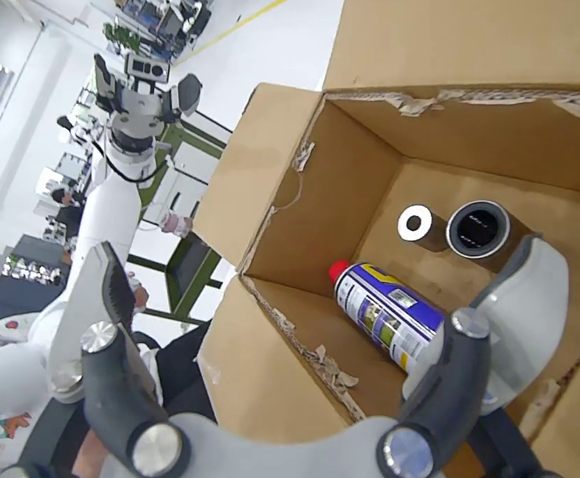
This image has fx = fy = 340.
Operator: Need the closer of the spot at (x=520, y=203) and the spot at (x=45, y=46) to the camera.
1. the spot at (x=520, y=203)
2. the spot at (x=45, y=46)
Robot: 1. the spot at (x=520, y=203)
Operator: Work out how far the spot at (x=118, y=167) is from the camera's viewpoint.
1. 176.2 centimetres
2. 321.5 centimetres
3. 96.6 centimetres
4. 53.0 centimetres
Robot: 4. 53.0 centimetres
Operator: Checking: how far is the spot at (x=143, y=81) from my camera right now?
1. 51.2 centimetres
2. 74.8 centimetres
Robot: 1. 51.2 centimetres
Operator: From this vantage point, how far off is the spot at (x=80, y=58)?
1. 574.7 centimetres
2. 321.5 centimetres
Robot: 1. 574.7 centimetres
